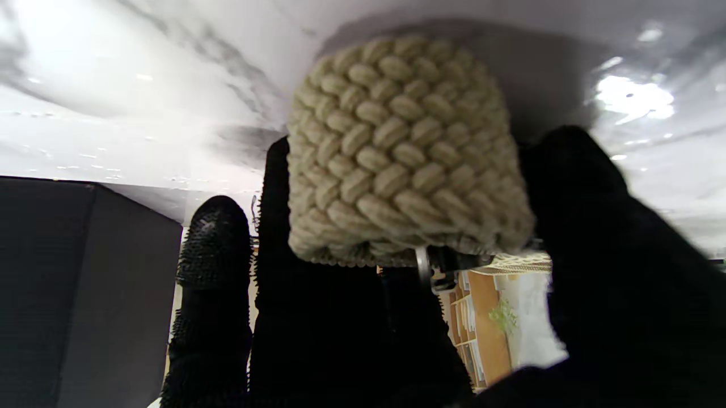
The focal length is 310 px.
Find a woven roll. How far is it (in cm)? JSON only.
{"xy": [406, 182], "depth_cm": 5.4}
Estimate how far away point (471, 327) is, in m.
0.920
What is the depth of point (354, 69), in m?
0.056
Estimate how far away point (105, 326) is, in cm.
16.7
